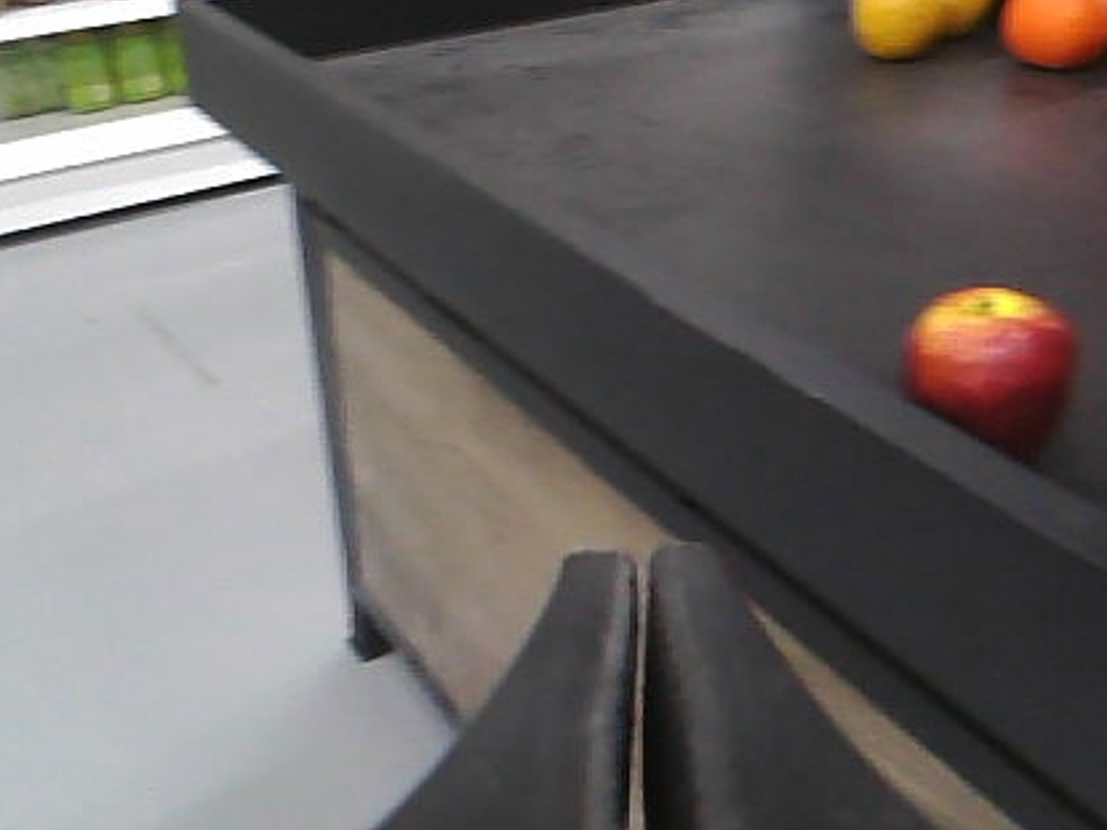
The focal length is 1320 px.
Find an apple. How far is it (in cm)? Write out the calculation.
Location: (990, 350)
Edges: (917, 323), (1064, 397)
Size in the image = sqrt((1064 - 917)**2 + (397 - 323)**2) = 165 px
Actual size ~ 7.0 cm
Distance from the camera = focal length * actual size / size in the image = 1320 * 7.0 / 165 = 56.0 cm
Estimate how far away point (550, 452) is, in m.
0.95
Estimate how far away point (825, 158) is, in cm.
100.4
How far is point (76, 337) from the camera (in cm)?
234.8
